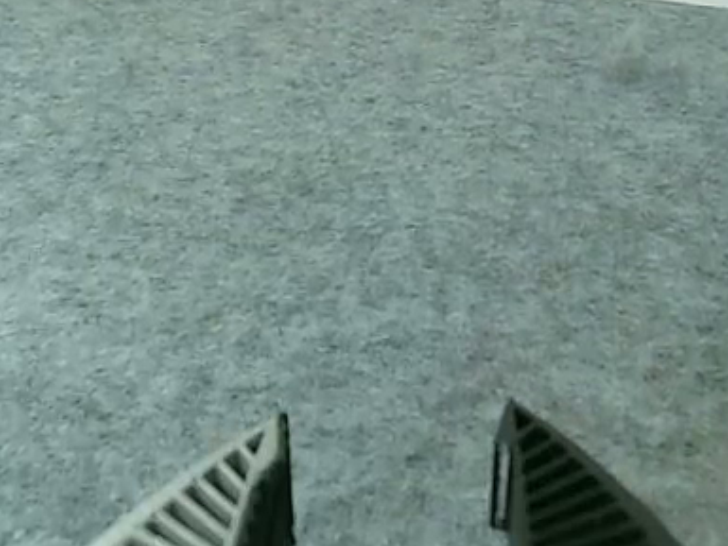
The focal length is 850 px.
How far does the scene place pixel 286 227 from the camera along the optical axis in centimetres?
30.6

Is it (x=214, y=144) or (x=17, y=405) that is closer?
(x=17, y=405)

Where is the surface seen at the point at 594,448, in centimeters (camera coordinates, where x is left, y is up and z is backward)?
(-6.4, -4.8, -23.3)

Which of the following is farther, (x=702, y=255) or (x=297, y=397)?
(x=702, y=255)

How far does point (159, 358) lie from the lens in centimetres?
26.2

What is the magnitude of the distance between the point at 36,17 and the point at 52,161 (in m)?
0.120

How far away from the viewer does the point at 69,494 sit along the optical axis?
0.230 meters

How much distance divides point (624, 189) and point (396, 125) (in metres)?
0.095

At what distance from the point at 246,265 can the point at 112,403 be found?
6.7 centimetres

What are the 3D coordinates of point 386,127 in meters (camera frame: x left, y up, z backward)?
(-0.009, 0.059, -0.348)

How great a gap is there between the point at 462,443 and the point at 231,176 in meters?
0.146

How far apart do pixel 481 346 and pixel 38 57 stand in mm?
255

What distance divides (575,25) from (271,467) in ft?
1.107

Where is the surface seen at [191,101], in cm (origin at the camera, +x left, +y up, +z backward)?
(7.3, 7.3, -36.5)

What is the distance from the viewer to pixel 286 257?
0.294 metres

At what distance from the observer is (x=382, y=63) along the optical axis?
0.384 metres

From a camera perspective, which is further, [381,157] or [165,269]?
[381,157]

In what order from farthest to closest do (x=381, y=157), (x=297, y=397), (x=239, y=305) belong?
1. (x=381, y=157)
2. (x=239, y=305)
3. (x=297, y=397)

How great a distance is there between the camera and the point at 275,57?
38.9 centimetres

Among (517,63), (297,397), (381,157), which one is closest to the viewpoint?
(297,397)

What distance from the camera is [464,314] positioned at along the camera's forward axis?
0.271 m

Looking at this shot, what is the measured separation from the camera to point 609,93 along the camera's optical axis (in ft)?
1.179

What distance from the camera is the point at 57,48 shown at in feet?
1.305
